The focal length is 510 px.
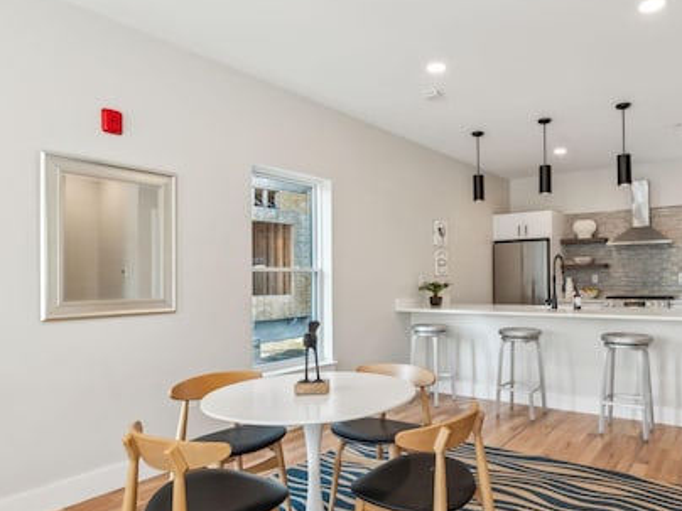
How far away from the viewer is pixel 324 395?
2.16 meters

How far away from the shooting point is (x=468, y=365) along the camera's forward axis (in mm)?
4997

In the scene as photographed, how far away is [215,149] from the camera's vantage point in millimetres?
3691

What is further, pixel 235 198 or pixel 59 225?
pixel 235 198

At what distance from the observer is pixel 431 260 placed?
5.70 metres

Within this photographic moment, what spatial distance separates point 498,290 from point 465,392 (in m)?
2.28

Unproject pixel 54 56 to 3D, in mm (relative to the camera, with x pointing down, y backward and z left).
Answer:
(-1046, -3019, 1482)

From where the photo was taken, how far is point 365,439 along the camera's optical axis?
7.60ft

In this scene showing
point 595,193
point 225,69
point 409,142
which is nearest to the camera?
point 225,69

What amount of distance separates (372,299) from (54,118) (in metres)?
2.87

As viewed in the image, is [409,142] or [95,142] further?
[409,142]

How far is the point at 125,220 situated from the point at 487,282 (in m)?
4.86

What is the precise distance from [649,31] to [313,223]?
2887 mm

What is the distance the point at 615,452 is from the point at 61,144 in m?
3.89

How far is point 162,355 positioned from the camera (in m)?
3.36

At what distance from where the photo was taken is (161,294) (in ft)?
11.0

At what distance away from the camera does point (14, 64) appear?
2.89 metres

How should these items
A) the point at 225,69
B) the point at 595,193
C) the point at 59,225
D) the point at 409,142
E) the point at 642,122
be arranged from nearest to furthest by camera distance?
the point at 59,225 < the point at 225,69 < the point at 642,122 < the point at 409,142 < the point at 595,193

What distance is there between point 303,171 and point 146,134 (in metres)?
1.30

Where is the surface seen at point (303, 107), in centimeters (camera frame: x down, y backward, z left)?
(-121, -433, 28)

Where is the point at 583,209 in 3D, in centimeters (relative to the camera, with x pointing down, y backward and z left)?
(-64, -670, -339)

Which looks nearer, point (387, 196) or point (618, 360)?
point (618, 360)

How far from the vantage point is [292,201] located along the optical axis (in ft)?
14.5
